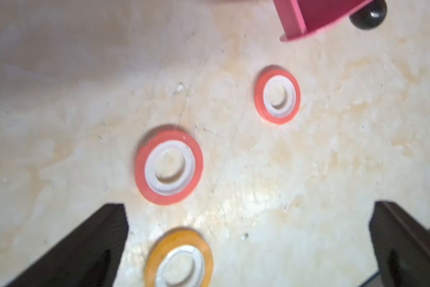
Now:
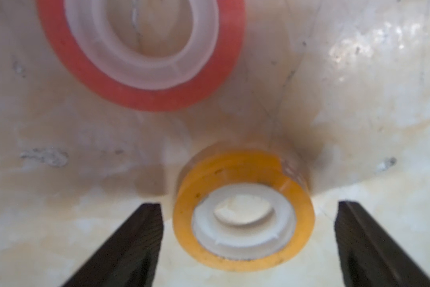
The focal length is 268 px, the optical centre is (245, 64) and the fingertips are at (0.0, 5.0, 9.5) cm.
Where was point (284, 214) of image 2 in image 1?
[198, 267]
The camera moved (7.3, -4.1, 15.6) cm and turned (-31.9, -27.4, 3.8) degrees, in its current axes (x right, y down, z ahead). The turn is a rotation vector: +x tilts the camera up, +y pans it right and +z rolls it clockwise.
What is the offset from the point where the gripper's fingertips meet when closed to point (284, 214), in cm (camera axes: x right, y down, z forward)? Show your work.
Match in image 1: (198, 267)
Lens distortion: small, but non-square pixels can throw off triangulation
Estimated depth ≈ 10.2 cm
Right of the camera ≈ 1.5 cm
Down from the camera ≈ 5.3 cm
Offset = (right, down, depth) - fingertips = (1.5, 5.3, 10.2) - (0.0, 5.0, 9.5) = (1.5, 0.3, 0.7) cm
Between the fingers? yes
